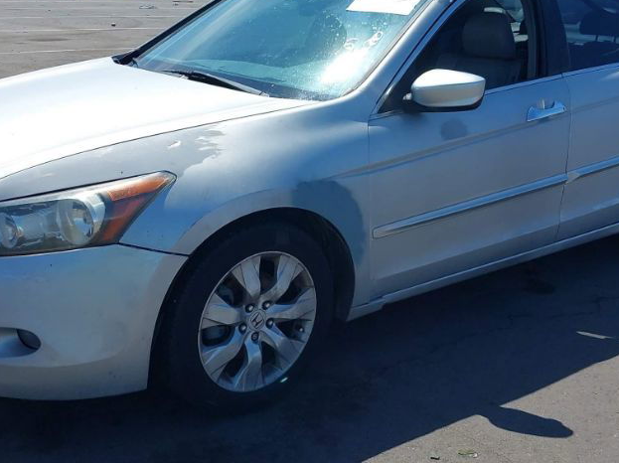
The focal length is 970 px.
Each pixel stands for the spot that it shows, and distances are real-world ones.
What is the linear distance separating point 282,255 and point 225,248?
295mm

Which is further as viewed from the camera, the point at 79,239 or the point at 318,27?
the point at 318,27

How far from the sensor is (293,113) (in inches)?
150

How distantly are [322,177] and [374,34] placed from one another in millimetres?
874

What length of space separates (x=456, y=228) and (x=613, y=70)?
57.7 inches

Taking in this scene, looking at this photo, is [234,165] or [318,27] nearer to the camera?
[234,165]

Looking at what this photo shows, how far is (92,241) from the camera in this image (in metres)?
3.27

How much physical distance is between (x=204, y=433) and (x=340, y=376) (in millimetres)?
773

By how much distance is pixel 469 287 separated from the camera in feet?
17.4

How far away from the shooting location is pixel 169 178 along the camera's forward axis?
3.42 metres

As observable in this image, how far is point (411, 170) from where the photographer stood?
4.10m

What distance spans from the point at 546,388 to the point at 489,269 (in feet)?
2.46

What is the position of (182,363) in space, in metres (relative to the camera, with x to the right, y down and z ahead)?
(-0.46, 0.47, 3.50)

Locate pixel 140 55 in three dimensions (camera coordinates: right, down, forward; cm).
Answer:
(-87, -91, 500)

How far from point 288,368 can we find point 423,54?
1.47m

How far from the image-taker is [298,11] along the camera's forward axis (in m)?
4.65

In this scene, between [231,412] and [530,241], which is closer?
[231,412]

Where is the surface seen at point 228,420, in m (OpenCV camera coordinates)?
(-0.31, 0.72, 3.74)

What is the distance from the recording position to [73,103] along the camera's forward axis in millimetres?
4014

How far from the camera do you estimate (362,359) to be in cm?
437

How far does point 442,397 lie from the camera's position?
4.02 m
